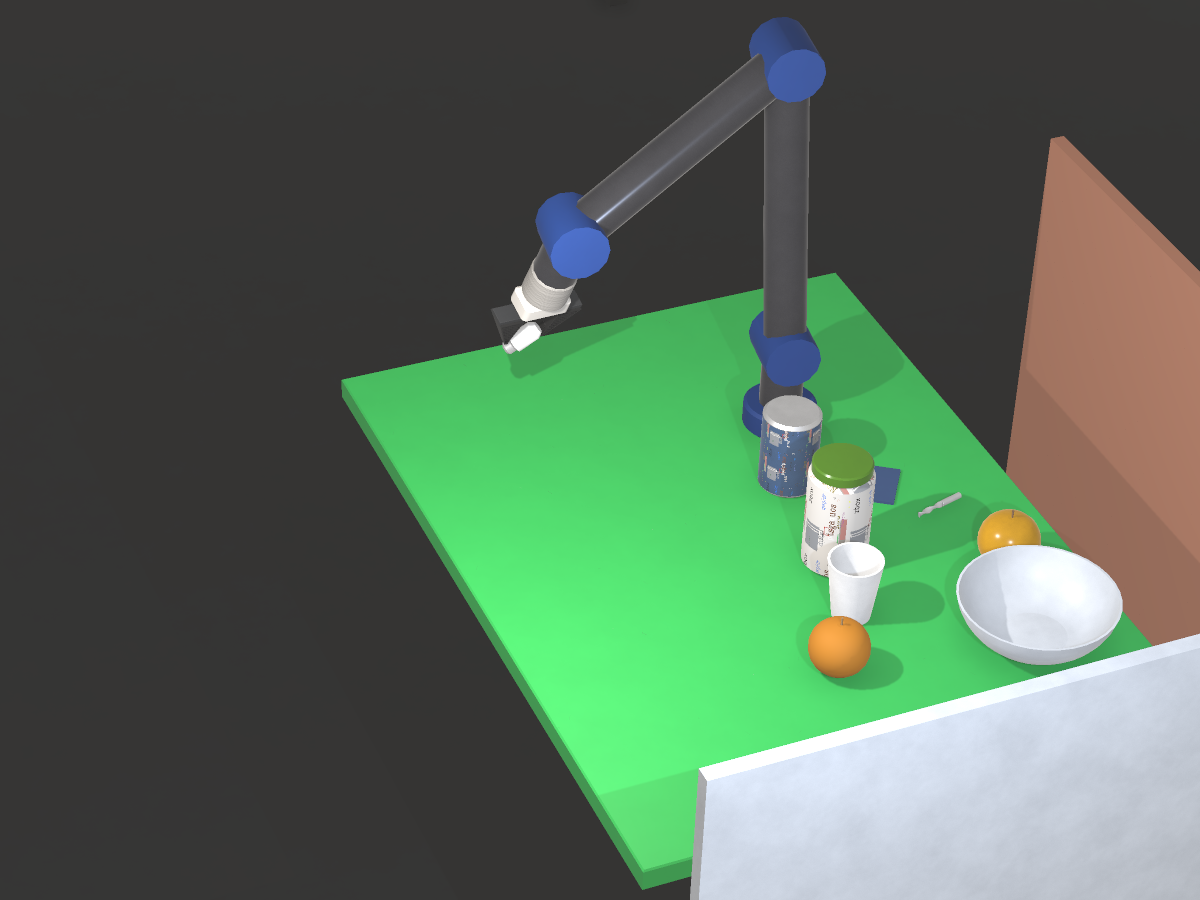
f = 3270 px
<question>Where along the depth axis is the plug located at 523,337, counting from the camera? [metres] Leave out the unit.</question>
<answer>4.00</answer>
<question>Where along the depth axis is the cup located at 854,579, counting from the camera? [metres] Leave out the unit.</question>
<answer>3.82</answer>
<question>Where along the depth axis is the jar located at 837,502, counting from the camera? [metres] Leave out the unit.</question>
<answer>3.87</answer>
<question>Where along the depth axis is the surface at 834,358, counting from the camera? [metres] Leave out the unit.</question>
<answer>4.31</answer>
<question>Where along the depth axis is the surface at 565,753, counting from the camera? [metres] Leave out the unit.</question>
<answer>3.70</answer>
<question>Where along the depth axis is the surface at 188,765, counting from the camera? [metres] Leave out the unit.</question>
<answer>4.74</answer>
<question>Find the depth of the surface at 974,271. [metres] Leave out the unit.</question>
<answer>5.84</answer>
<question>How far does the jar located at 837,502 sit from the plug located at 523,337? [metres] Leave out the unit.</question>
<answer>0.44</answer>
